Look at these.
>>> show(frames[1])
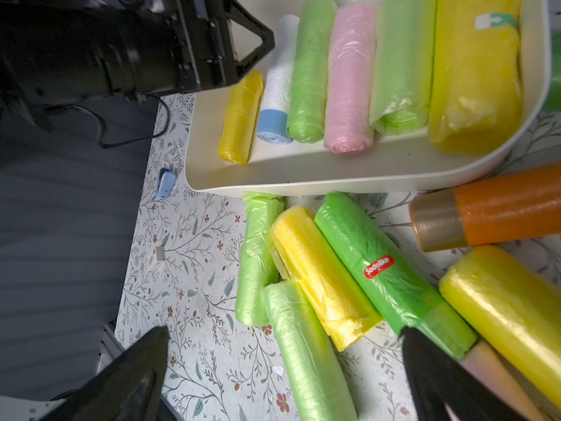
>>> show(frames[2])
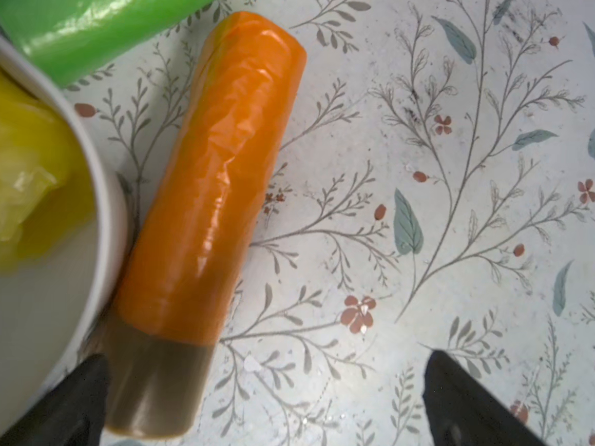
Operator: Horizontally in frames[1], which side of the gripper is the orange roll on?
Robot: right
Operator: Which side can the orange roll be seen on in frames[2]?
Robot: left
